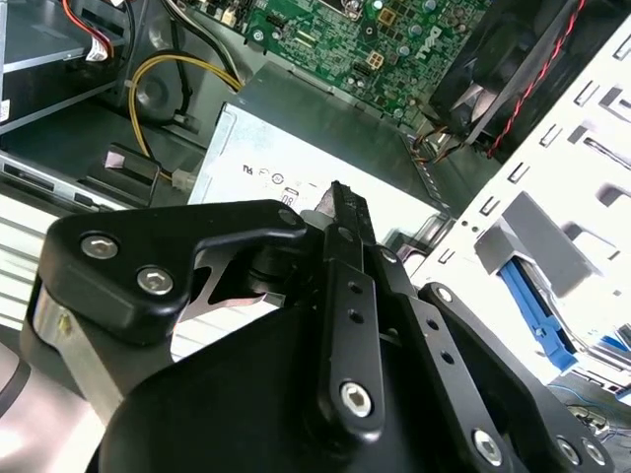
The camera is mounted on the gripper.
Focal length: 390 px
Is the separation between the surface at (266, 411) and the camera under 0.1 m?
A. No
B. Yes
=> B
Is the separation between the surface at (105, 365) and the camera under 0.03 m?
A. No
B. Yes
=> A
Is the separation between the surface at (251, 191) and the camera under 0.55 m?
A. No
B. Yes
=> B
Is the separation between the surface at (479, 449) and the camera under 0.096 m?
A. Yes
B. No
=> A
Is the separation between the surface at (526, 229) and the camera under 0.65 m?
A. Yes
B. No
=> A
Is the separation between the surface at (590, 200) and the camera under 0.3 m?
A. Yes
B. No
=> B
